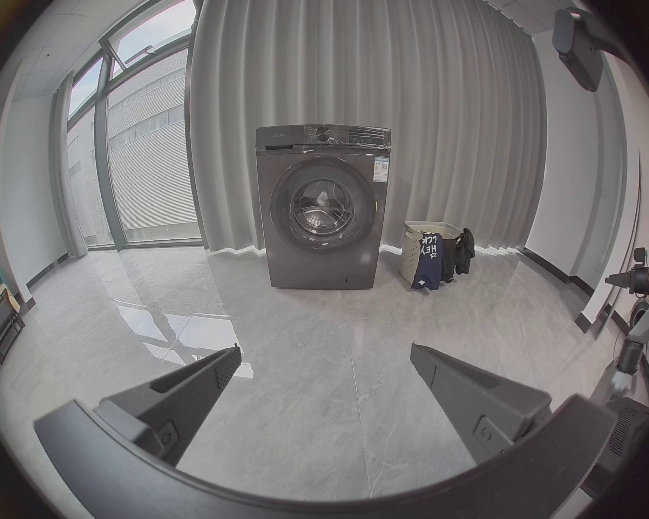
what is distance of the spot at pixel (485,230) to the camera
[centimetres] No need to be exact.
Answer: It's roughly 149cm from the lens.
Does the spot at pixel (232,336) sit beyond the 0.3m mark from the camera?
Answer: Yes.
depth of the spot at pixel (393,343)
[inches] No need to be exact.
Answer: It's about 29in away.
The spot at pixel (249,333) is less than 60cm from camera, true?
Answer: No.
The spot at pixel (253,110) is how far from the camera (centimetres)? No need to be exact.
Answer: 100cm, roughly.
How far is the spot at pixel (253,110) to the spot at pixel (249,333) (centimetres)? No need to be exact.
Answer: My estimate is 140cm.
